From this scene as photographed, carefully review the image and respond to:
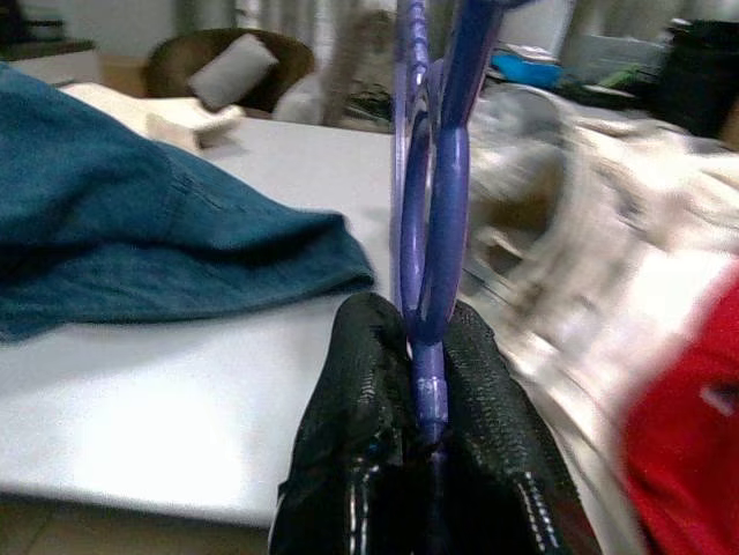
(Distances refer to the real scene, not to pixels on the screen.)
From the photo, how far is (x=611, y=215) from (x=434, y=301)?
253 mm

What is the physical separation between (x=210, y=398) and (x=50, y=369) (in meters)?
0.094

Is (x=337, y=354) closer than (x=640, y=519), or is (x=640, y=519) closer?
(x=337, y=354)

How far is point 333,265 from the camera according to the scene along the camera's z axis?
0.351 m

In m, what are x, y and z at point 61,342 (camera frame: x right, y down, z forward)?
(-0.186, 0.041, 0.282)

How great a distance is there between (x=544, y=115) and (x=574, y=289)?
0.111 m

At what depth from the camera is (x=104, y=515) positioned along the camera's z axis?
204mm

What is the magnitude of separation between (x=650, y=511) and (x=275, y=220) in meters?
0.273

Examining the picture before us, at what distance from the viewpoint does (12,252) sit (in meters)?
0.269

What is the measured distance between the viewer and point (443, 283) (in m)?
0.067

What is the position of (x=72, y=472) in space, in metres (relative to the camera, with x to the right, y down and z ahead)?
(-0.137, 0.091, 0.216)

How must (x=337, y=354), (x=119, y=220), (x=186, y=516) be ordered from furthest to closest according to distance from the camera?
1. (x=119, y=220)
2. (x=186, y=516)
3. (x=337, y=354)

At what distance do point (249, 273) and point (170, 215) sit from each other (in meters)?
0.065

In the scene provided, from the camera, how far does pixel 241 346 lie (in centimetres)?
29.9

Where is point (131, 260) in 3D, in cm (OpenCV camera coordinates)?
(-14.9, -0.9, 29.2)

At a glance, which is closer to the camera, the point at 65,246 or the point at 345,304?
the point at 345,304

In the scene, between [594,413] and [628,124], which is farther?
[628,124]

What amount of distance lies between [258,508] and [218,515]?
0.017 meters

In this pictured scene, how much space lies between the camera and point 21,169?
256 mm

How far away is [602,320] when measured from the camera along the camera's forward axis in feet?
0.921

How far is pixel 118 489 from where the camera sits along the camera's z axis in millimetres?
212

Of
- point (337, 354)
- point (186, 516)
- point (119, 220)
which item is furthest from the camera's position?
point (119, 220)

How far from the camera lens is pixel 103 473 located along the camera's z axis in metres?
0.217
